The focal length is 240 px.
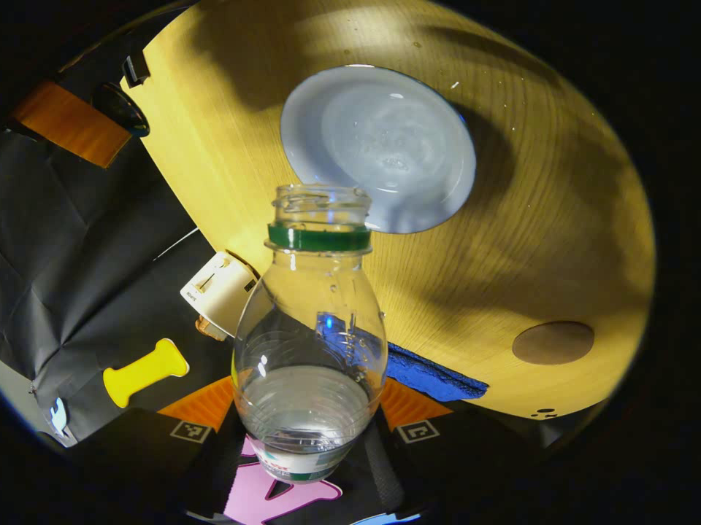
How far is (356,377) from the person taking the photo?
0.251 ft

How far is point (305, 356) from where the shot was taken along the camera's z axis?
0.238 ft

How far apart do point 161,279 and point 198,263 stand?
126 millimetres

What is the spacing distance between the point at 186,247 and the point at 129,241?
20.9 centimetres

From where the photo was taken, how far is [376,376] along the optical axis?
0.08 m

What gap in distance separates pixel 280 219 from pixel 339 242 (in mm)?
23

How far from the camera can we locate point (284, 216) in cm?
7.5

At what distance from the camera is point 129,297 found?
42.5 centimetres

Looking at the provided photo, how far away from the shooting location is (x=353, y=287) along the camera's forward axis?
81mm

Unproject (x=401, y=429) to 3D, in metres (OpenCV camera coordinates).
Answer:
(0.023, 0.069, 0.064)

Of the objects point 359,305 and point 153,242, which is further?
point 153,242

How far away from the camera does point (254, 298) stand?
80mm

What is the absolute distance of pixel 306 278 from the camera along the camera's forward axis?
75 millimetres

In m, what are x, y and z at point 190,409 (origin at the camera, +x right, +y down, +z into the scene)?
(-0.064, 0.073, 0.063)

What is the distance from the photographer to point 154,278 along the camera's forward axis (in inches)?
18.84

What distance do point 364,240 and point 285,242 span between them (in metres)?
0.03

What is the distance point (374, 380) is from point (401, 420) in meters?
0.03

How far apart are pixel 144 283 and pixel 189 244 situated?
7.59 inches

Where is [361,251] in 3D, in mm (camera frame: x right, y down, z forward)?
(4, -4, 82)

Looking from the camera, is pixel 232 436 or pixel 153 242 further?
pixel 153 242
